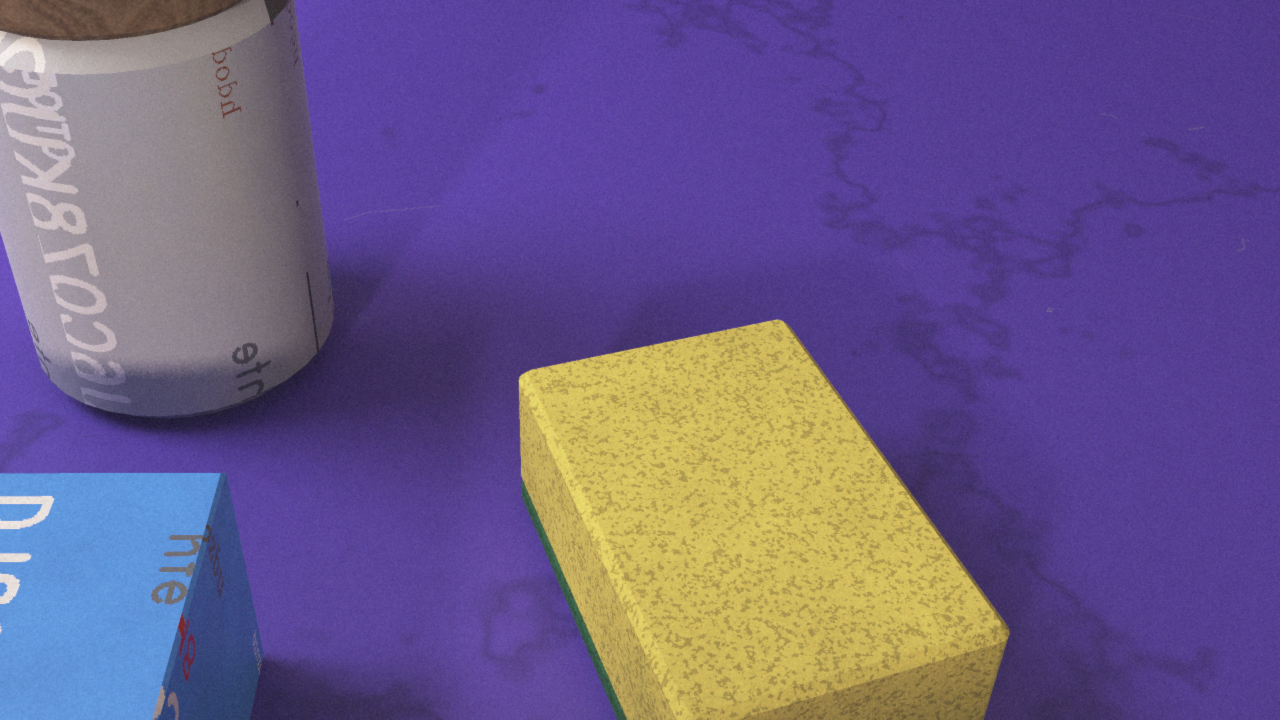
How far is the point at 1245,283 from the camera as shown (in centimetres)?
42.3

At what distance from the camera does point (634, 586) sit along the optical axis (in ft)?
0.884

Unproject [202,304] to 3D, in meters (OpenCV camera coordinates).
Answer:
(-0.104, -0.013, 0.335)

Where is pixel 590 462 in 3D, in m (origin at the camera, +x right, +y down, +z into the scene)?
(-0.010, 0.021, 0.296)

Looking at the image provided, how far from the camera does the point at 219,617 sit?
0.264m

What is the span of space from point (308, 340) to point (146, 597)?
132 millimetres

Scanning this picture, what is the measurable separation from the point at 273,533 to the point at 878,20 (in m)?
0.334

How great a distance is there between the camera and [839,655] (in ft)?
0.847

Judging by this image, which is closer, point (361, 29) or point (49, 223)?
point (49, 223)

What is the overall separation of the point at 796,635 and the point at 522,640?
0.073 metres

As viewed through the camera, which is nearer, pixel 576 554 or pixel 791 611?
pixel 791 611

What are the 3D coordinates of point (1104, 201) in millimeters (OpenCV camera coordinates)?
(150, -51, 456)

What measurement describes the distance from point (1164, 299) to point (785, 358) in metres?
0.151

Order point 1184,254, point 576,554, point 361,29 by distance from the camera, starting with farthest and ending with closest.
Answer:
1. point 361,29
2. point 1184,254
3. point 576,554

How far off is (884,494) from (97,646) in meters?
0.152

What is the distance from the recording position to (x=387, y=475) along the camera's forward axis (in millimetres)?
347

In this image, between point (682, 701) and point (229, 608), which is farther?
point (229, 608)

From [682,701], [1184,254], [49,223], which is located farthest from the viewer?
[1184,254]

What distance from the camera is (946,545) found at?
0.281m

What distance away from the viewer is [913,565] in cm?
27.6

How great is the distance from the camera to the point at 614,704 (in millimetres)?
291

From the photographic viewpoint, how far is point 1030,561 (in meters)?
0.332

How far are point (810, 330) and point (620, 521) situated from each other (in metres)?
0.133
